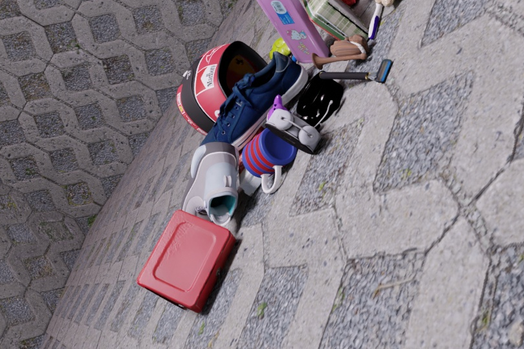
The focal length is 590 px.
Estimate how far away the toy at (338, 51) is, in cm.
102.9
